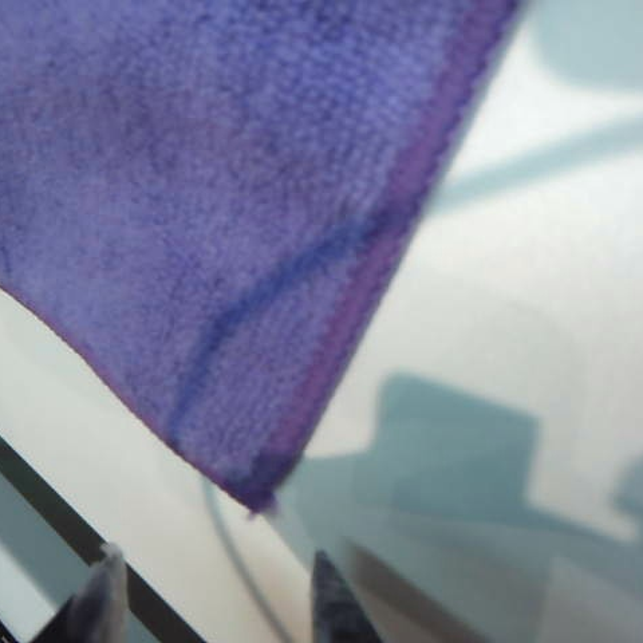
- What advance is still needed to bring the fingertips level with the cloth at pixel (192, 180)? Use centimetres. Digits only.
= 4
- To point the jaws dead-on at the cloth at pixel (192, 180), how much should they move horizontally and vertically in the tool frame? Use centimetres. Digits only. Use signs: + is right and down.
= (-1, -5)
